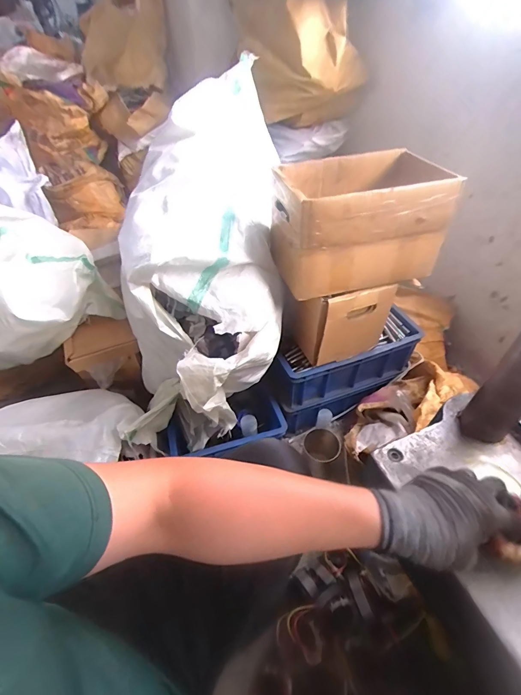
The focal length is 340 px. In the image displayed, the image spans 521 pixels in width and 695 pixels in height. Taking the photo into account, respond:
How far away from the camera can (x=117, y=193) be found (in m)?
1.78

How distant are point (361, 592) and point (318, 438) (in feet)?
1.10

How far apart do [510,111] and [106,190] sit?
166.9 cm

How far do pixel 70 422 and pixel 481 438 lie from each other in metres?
0.84

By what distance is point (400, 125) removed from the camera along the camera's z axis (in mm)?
1072

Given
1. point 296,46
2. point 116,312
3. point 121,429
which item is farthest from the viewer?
point 296,46

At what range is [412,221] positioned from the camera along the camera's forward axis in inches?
23.64

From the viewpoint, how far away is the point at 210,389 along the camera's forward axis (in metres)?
0.61

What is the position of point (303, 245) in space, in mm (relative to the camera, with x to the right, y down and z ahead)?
(74, -177, 591)

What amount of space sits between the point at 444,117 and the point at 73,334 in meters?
1.17

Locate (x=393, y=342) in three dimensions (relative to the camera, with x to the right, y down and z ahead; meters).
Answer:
(0.339, -0.013, 0.866)

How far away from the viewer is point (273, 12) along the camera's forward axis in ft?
3.14

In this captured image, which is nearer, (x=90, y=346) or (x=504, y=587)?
(x=504, y=587)

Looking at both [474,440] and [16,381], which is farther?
[16,381]

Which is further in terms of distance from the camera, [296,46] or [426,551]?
[296,46]

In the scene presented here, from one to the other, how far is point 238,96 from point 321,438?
2.969 ft

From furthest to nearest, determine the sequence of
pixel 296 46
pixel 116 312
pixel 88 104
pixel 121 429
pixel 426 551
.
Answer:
pixel 88 104 → pixel 296 46 → pixel 116 312 → pixel 121 429 → pixel 426 551

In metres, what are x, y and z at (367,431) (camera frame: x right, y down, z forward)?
(0.290, 0.227, 0.921)

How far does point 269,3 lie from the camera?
0.94 metres

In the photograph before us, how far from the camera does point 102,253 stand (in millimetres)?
995

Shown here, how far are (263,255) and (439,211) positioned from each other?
12.97 inches

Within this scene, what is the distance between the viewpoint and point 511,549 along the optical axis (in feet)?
1.21

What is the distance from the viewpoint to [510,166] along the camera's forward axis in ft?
2.87
